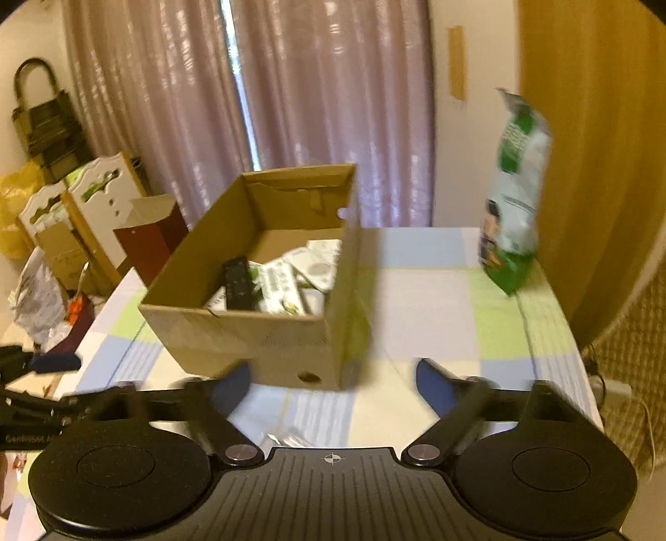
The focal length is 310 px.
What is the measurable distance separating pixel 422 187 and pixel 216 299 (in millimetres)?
1153

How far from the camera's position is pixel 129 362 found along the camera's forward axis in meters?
0.39

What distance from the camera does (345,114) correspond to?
1166mm

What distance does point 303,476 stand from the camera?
1.87 inches

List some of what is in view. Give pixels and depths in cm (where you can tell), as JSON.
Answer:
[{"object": "dark red paper bag", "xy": [145, 241], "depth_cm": 41.1}, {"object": "black remote", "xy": [237, 282], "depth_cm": 42.3}, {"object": "white remote", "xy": [314, 264], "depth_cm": 41.7}, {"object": "crinkled clear wrapper", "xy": [286, 436]}, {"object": "open cardboard box", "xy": [258, 337], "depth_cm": 27.6}]

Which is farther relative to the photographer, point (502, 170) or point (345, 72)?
point (345, 72)

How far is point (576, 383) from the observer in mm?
278

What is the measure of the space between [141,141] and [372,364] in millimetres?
1653

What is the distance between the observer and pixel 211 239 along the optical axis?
17.08 inches

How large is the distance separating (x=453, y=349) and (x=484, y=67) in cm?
57.2

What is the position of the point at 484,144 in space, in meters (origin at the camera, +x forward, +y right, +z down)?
(0.579, 0.335, -0.318)

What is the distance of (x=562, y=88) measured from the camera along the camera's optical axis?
329mm

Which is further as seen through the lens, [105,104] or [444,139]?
[105,104]

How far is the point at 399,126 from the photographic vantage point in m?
1.14

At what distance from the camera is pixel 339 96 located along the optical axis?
3.649 ft

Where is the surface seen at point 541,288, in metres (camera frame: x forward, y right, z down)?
(0.397, 0.316, 0.000)

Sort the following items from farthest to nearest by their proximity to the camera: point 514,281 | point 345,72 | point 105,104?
point 105,104, point 345,72, point 514,281

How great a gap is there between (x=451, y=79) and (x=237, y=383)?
93.3 centimetres
